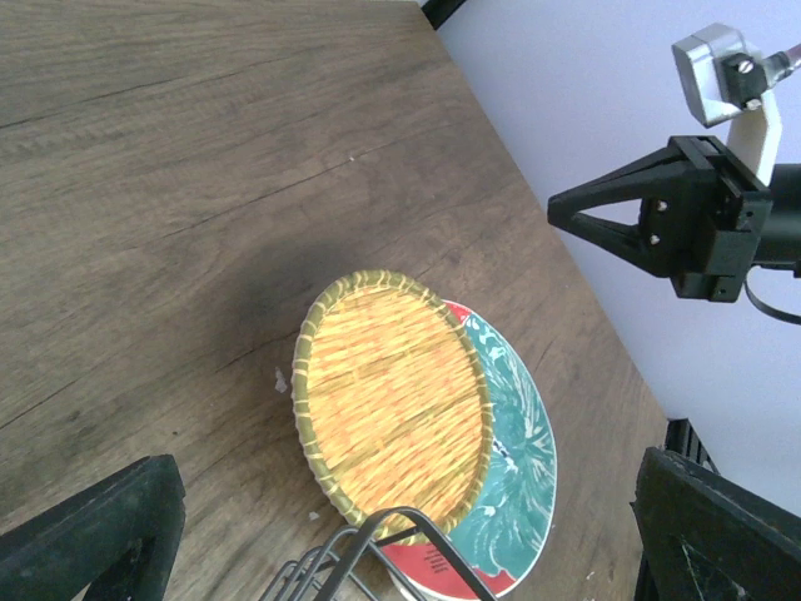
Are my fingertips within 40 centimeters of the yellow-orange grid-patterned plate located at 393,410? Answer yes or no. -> Yes.
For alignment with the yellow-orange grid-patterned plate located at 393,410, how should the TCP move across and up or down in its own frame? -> 0.9 centimeters left, 12.9 centimeters down.
